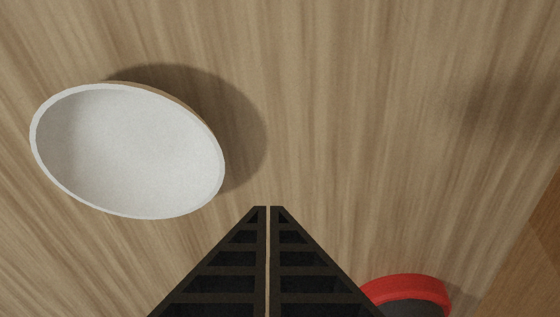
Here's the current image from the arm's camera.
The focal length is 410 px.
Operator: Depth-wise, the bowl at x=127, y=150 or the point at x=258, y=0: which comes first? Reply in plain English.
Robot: For the bowl at x=127, y=150 versus the point at x=258, y=0, closer to the camera is the point at x=258, y=0.
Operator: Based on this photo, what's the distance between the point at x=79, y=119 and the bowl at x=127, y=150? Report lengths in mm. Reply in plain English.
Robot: Measured in 3D, the distance from the point at x=79, y=119 to the bowl at x=127, y=150 is 33 millimetres.
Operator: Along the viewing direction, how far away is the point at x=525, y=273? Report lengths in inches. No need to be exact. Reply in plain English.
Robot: The point at x=525, y=273 sits 82 inches from the camera.
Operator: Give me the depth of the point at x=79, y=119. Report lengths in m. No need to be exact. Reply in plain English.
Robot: From the viewpoint of this photo, the point at x=79, y=119 is 0.23 metres away.
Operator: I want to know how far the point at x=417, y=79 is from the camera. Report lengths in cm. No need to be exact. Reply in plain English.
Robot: Measured from the camera, the point at x=417, y=79 is 22 centimetres away.
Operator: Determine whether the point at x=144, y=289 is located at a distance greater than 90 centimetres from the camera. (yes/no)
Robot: No
